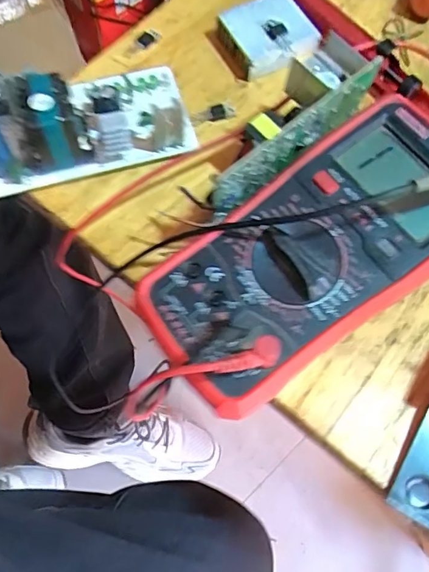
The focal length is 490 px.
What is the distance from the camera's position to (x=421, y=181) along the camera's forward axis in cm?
22.2

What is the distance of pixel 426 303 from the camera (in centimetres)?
28.6

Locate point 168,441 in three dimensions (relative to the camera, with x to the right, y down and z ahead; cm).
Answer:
(-6.6, 22.7, 68.3)

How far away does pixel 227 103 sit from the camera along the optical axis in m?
0.34

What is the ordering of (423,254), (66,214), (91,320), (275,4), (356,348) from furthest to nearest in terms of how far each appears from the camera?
(91,320), (275,4), (66,214), (356,348), (423,254)

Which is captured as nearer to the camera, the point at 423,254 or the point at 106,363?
the point at 423,254

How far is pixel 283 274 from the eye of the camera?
0.25m

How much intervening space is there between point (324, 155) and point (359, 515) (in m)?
0.63

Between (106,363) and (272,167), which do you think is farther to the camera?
(106,363)

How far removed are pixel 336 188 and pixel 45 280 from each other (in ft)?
1.08

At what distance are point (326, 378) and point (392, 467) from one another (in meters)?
0.06

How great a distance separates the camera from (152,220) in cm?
30.0

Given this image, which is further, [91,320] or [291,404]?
[91,320]

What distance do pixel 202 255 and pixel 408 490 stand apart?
6.20 inches

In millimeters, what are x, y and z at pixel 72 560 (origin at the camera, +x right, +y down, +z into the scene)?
(-107, 207, 343)

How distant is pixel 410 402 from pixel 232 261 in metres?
0.12

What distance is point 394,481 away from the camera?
24.0cm

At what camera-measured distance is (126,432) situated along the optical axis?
2.089 feet

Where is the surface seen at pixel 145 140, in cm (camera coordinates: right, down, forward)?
(-4.4, -8.9, 31.5)

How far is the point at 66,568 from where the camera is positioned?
337 mm

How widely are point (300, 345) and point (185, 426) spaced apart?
532 mm

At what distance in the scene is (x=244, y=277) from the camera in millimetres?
244

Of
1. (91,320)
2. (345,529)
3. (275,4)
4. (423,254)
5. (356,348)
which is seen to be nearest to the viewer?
(423,254)
